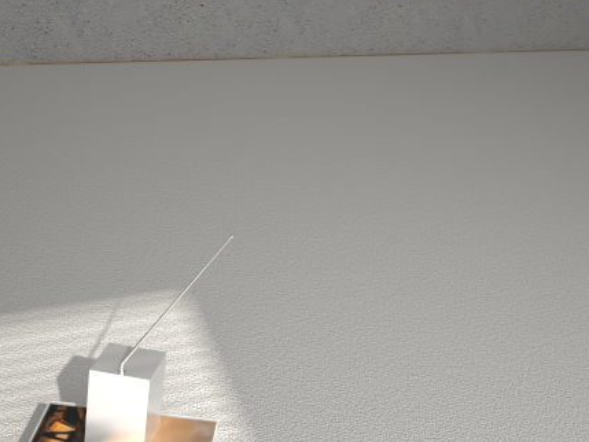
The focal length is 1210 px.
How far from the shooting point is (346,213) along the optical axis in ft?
10.3

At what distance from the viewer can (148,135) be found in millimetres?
3551

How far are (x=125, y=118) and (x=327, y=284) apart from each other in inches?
47.1

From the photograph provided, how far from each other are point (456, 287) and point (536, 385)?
0.45m

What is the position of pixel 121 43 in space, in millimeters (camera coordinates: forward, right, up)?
(4247, -594, 616)

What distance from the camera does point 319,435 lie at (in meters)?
2.13

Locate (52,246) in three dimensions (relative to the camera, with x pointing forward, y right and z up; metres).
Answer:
(2.75, -0.53, -0.05)

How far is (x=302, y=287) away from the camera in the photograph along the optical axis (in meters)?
2.69

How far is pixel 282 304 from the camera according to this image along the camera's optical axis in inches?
102

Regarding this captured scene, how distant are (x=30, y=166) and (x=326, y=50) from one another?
5.79 ft

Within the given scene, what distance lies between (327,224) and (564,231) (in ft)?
2.14

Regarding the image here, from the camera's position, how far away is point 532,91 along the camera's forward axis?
457cm

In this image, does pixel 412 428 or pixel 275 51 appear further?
pixel 275 51

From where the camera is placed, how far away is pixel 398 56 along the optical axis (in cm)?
483

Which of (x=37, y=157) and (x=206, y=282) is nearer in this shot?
(x=206, y=282)

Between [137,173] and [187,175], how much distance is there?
13 centimetres

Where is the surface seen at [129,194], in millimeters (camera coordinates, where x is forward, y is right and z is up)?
(3099, -410, 69)

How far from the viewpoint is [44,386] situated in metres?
2.20

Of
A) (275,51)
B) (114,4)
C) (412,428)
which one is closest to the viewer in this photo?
(412,428)

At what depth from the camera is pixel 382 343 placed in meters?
2.48

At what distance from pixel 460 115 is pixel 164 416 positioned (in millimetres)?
2401

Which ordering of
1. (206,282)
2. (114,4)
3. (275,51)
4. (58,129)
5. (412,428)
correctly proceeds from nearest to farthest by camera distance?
(412,428), (206,282), (58,129), (114,4), (275,51)
